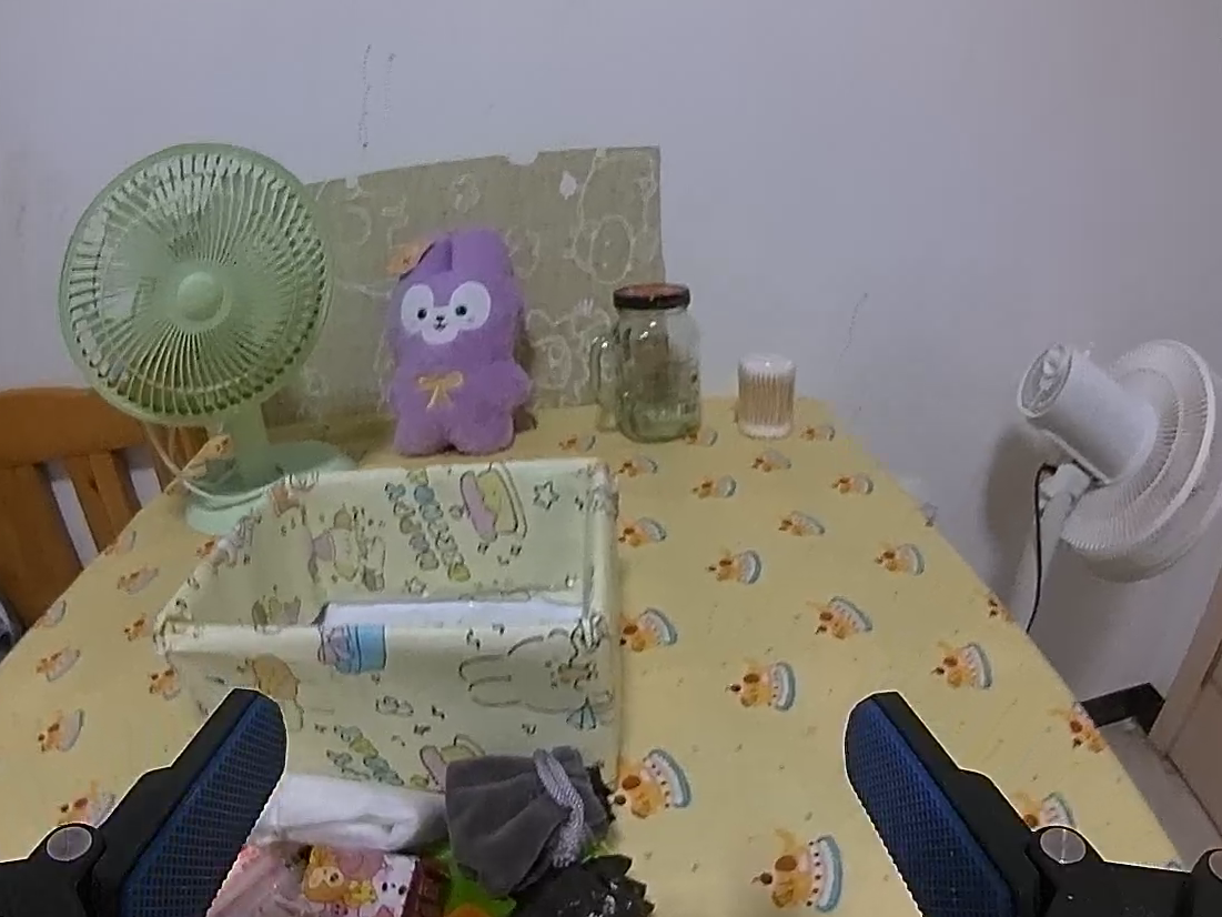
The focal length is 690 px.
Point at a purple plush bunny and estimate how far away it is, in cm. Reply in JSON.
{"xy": [452, 354], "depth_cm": 62.3}
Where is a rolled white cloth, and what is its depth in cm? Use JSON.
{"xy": [346, 814], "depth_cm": 21.5}
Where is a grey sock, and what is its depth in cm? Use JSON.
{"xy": [515, 814], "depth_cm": 21.9}
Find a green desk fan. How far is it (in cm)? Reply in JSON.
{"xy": [197, 321], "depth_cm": 42.5}
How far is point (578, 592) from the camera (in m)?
0.397
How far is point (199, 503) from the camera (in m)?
0.569
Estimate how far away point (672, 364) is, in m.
0.616
